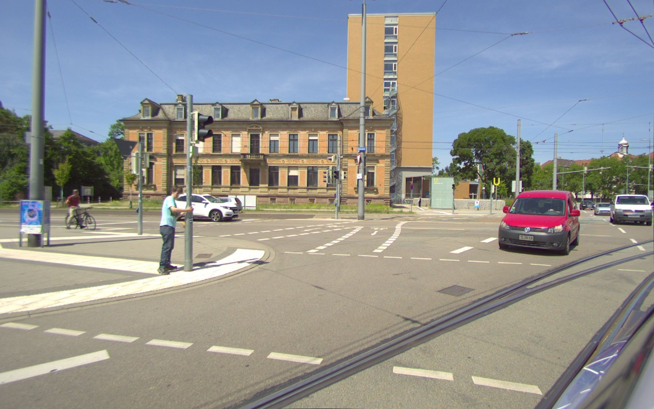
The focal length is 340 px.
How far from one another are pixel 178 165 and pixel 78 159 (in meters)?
14.3

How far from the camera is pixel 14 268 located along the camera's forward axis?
6.64 meters

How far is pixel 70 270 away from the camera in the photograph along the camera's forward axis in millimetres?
6621

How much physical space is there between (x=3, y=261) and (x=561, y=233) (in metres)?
13.4

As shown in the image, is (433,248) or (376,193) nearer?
(433,248)

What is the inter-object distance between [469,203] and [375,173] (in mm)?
15651

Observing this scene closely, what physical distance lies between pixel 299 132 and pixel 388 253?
1446 inches

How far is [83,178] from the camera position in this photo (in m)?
49.3

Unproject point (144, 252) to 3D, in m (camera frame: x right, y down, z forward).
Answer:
(-4.67, 1.30, 8.84)

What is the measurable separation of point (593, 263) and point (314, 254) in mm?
6669

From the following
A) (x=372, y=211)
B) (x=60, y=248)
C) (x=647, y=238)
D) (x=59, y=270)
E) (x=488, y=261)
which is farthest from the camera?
(x=372, y=211)

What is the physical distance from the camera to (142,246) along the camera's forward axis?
9.93 metres

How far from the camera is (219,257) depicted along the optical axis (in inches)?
332

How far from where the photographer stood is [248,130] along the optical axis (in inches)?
1765

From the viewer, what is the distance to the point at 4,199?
40.7 meters

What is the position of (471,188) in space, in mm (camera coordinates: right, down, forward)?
(35145, -2722, 79849)

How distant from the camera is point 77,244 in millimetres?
9882

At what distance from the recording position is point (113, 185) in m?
56.5

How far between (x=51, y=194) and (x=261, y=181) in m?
28.2

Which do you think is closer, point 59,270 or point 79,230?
point 59,270

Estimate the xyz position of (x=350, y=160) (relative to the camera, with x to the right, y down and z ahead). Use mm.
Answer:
(3545, -4918, 43029)

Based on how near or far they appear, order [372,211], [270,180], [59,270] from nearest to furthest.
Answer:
[59,270]
[372,211]
[270,180]

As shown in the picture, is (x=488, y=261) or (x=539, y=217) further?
(x=539, y=217)
